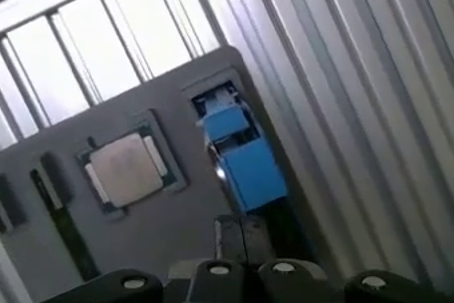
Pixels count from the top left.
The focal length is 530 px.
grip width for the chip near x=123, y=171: 43 millimetres
